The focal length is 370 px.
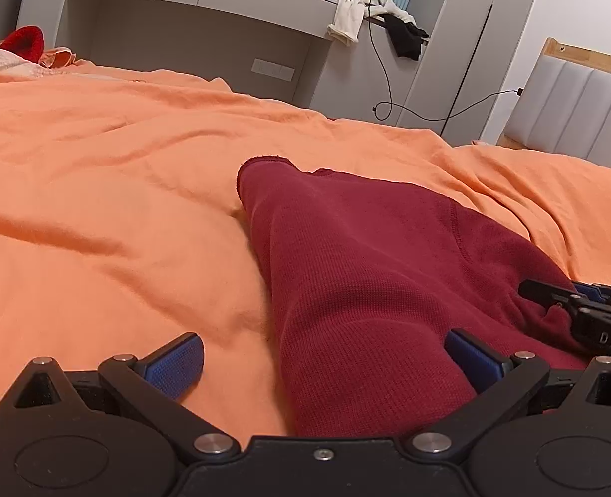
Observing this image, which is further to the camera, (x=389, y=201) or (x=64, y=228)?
(x=389, y=201)

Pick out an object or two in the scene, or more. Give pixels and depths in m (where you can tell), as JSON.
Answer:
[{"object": "orange bed cover", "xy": [69, 201], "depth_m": 0.206}, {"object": "hanging cable", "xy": [383, 71]}, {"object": "nook", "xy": [200, 32], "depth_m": 1.877}, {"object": "dark red knitted garment", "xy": [369, 261], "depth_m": 0.148}]

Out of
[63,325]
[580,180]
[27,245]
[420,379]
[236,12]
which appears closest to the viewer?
[420,379]

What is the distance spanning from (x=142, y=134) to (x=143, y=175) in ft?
0.287

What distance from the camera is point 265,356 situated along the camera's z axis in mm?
173

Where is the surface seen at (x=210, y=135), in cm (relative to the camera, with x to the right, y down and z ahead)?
(-10.8, -12.7, 40.0)

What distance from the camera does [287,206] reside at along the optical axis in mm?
208

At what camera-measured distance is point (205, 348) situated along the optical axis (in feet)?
0.539

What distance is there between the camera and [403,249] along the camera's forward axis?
0.217 meters

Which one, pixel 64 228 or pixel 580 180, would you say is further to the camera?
pixel 580 180

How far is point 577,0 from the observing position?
1300mm

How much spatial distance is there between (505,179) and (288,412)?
23.89 inches

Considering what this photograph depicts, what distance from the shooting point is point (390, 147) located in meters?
0.597

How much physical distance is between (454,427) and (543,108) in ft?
5.560

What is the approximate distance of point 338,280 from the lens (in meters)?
0.140

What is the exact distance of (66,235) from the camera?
0.178 m

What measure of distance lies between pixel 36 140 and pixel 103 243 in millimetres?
190

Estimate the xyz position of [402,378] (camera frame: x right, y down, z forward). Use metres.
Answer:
(0.029, 0.039, 0.106)
